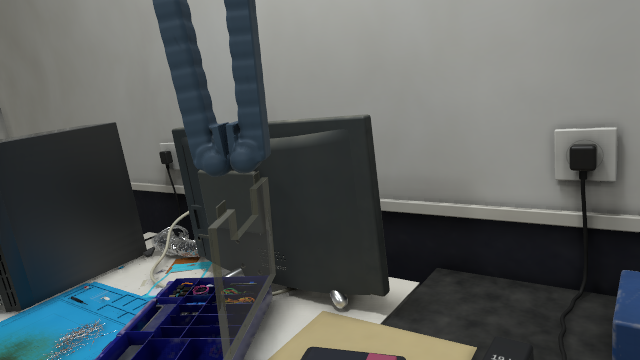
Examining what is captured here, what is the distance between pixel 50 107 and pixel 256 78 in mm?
1774

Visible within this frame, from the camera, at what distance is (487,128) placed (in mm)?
770

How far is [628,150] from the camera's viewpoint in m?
0.655

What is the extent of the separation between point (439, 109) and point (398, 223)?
25.7 cm

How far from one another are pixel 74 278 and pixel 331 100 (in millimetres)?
736

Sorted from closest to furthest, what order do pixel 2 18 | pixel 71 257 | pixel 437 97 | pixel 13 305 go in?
pixel 437 97 → pixel 13 305 → pixel 71 257 → pixel 2 18

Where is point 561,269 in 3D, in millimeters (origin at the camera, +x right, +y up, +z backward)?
(416, -154, -754)

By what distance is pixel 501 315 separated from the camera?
69.5 cm

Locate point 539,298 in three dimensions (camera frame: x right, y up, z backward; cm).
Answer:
(36.5, -19.7, -72.7)

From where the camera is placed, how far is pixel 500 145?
2.506ft

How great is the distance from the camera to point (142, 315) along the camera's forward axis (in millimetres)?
754

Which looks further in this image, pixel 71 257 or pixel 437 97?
pixel 71 257

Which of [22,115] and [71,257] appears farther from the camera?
[22,115]

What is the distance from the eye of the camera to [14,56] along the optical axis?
6.134 ft

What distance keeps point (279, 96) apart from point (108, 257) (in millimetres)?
592

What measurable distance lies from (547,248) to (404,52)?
434 mm

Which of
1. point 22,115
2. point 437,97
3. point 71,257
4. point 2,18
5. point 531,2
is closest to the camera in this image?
point 531,2

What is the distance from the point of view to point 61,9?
1.533m

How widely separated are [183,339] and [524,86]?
674 millimetres

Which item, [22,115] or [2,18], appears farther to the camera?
[22,115]

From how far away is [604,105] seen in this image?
0.658 meters

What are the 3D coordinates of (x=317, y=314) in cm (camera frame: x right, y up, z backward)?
(-0.4, -23.8, -77.5)

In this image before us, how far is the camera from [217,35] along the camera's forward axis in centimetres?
110.8
